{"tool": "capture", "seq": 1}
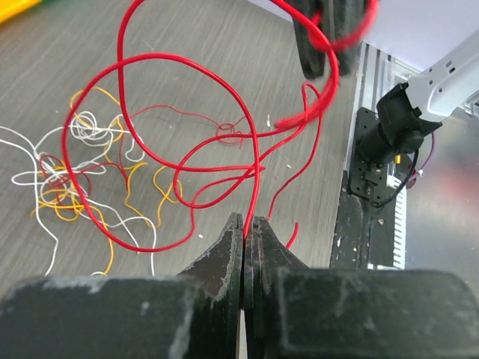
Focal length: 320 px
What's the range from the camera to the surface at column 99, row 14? The camera is 55.0 centimeters from the surface at column 99, row 14.
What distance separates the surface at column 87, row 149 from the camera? About 44.2 centimeters from the camera.
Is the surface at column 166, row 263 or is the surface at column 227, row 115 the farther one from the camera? I think the surface at column 227, row 115.
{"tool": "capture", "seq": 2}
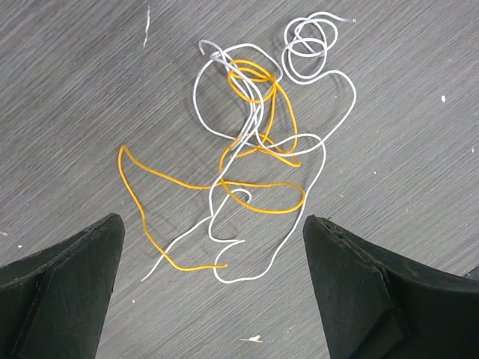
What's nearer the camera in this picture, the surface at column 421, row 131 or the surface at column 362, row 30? That would be the surface at column 362, row 30.
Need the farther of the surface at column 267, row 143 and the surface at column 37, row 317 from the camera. The surface at column 267, row 143 is farther.
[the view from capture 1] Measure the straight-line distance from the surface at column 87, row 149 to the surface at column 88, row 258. Straight line: 14.6 centimeters.
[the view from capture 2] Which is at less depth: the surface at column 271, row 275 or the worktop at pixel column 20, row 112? The worktop at pixel column 20, row 112.
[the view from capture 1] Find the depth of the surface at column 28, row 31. I'd say 49.5 centimeters.
